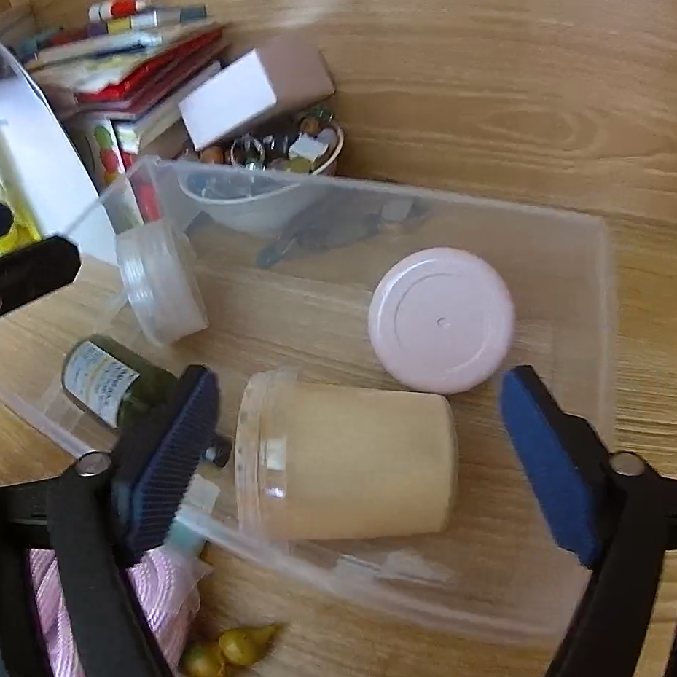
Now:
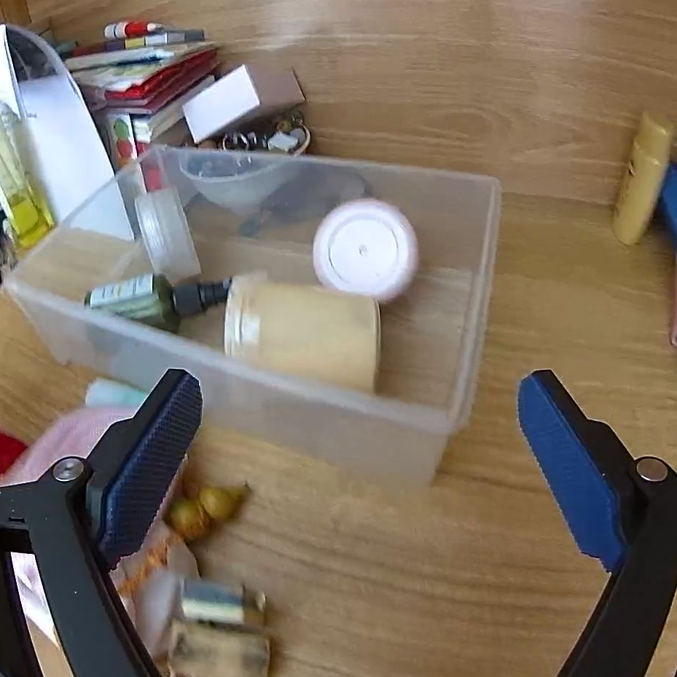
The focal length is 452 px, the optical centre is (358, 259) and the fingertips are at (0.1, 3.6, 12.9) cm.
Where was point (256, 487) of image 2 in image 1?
[289, 624]
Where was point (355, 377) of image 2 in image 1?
[418, 525]
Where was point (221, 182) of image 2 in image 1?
[230, 204]
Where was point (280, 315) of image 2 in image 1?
[318, 448]
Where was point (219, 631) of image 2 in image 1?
out of view
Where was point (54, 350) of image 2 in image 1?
[35, 422]
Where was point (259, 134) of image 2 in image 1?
[278, 137]
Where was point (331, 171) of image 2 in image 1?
[377, 194]
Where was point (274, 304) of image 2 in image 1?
[305, 428]
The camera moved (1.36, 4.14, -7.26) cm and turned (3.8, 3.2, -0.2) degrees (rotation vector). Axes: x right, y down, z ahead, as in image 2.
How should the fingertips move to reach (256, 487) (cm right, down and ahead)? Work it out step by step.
Same point in image 1: (289, 624)
Lens distortion: too large to triangulate
Depth by eye ≈ 19.6 cm
Right of the camera ≈ -4.9 cm
Down from the camera ≈ 11.1 cm
From the fingertips = (right, down, depth) - fingertips = (-4.9, 11.1, 19.6) - (0.1, 3.6, 12.9) = (-5.0, 7.5, 6.7) cm
Would closing now pinch that exact spot? no
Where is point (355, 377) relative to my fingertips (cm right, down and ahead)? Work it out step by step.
Same point in image 1: (418, 525)
Lens distortion: too large to triangulate
Depth by eye ≈ 19.7 cm
Right of the camera = (x - centre x) * depth / focal length = (355 - 358) * 19.7 / 452 = -0.1 cm
Down from the camera = (y - centre y) * depth / focal length = (377 - 259) * 19.7 / 452 = 5.1 cm
From the fingertips = (right, down, depth) - fingertips = (-0.1, 5.1, 19.7) - (0.1, 3.6, 12.9) = (-0.2, 1.5, 6.8) cm
Would closing now pinch that exact spot? no
